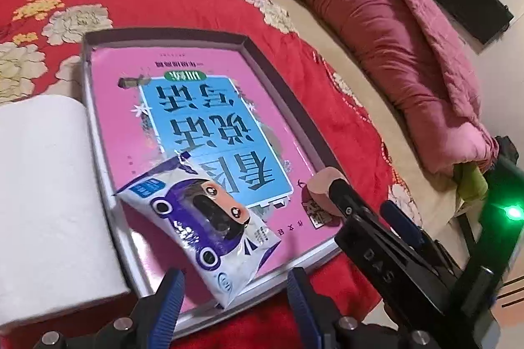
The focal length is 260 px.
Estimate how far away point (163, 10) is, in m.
0.316
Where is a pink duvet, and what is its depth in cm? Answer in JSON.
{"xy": [399, 35], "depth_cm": 43.0}
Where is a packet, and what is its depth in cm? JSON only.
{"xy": [222, 237], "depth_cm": 16.8}
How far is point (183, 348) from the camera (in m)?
0.156
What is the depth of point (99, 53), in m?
0.215
